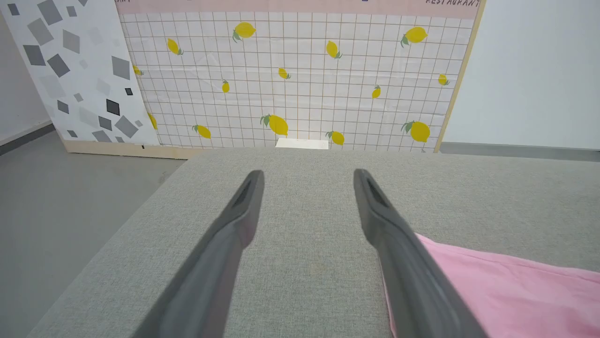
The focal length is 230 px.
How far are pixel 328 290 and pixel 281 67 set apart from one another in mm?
772

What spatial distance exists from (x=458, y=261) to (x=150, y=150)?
121.1 centimetres

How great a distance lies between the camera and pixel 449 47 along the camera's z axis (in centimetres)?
74.7

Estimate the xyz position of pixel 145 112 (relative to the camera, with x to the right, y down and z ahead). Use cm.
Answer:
(-64.3, -20.3, 97.2)

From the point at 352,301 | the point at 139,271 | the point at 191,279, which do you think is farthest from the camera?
the point at 139,271

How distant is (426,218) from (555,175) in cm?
31.4

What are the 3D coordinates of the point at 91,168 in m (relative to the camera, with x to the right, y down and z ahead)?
(-0.940, 0.039, 1.036)

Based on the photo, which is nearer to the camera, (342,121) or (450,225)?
(450,225)

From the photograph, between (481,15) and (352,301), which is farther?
(481,15)

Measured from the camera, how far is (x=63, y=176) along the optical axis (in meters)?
0.985

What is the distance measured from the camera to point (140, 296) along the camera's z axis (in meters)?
0.221

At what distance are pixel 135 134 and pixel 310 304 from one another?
44.68 inches

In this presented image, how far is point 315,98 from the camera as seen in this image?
0.882 metres

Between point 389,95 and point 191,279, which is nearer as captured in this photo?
point 191,279

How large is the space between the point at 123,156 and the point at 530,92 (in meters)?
1.886

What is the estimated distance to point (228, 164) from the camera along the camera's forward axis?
1.424 feet

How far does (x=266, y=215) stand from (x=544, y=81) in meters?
1.318

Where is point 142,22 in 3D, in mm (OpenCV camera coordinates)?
(-541, -483, 794)

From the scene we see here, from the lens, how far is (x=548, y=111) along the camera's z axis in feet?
3.211

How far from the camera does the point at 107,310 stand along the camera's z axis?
0.209 m

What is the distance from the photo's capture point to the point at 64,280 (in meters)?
0.591

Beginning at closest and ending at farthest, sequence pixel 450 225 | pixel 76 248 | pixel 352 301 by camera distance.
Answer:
1. pixel 352 301
2. pixel 450 225
3. pixel 76 248

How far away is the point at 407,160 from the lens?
16.86 inches
